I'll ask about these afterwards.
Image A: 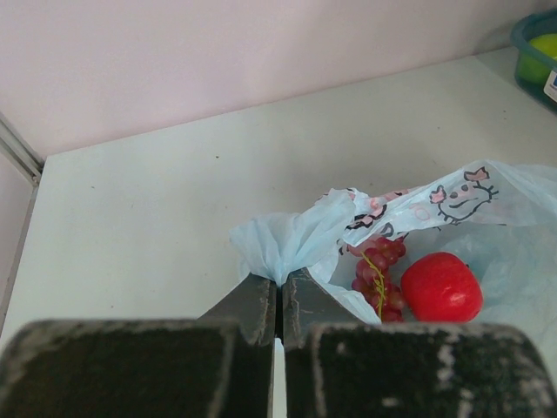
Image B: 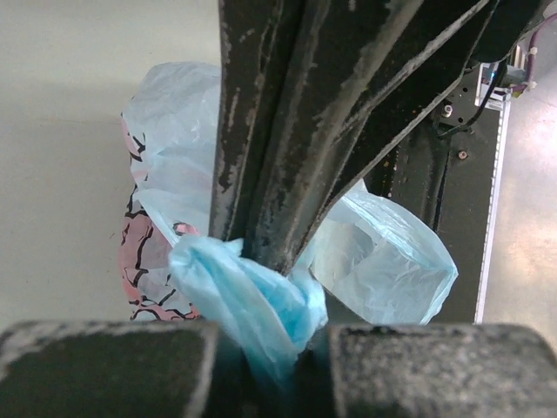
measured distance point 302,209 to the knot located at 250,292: 2cm
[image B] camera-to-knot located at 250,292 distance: 7cm
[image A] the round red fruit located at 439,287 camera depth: 36cm
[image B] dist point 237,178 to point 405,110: 5cm
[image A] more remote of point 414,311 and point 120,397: point 414,311
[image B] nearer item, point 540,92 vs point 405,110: point 405,110
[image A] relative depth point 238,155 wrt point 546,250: 20cm
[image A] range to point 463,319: 36cm
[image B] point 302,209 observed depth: 7cm
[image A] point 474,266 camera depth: 43cm
